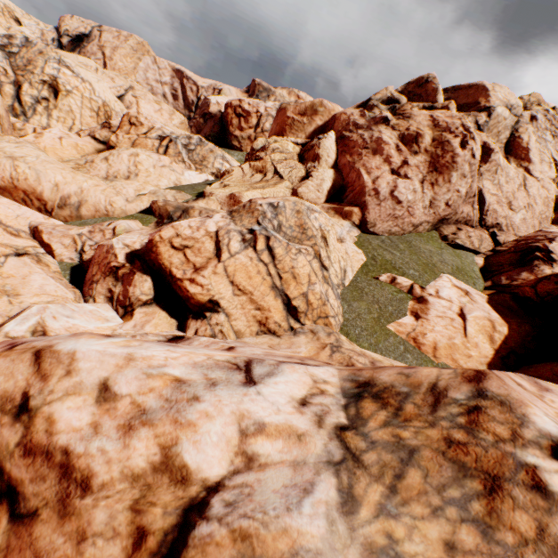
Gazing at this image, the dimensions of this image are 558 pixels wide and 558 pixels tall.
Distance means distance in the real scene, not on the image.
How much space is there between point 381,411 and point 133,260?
769cm

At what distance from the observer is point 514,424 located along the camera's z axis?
2.91 metres

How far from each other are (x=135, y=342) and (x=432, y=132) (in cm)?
1550

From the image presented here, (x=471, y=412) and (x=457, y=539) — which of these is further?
(x=471, y=412)

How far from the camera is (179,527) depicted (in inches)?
87.2

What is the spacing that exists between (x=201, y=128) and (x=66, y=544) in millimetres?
84030

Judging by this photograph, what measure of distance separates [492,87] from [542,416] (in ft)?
65.9

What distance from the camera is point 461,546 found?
2.17 metres

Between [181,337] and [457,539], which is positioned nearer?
[457,539]

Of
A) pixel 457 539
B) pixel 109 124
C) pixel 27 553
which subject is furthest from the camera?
pixel 109 124

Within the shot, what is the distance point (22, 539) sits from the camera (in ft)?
7.96

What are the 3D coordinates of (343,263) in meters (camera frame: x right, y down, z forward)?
(2.39, -0.56, 10.48)

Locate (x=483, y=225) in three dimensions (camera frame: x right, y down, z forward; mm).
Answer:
(10043, -2627, 13969)

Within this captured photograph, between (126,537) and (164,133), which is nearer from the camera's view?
(126,537)

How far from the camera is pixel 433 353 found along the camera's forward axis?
8.70 m

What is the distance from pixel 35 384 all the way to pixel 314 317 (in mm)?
6707

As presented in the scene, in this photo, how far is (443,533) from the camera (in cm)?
226

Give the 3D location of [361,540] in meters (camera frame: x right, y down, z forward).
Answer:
(0.67, 2.11, 2.30)

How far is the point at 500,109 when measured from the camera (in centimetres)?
1524

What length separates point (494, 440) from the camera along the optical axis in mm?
2772

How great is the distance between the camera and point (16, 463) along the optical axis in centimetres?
268

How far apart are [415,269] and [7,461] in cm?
1156

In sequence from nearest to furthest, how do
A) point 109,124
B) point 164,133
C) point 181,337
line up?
point 181,337, point 164,133, point 109,124
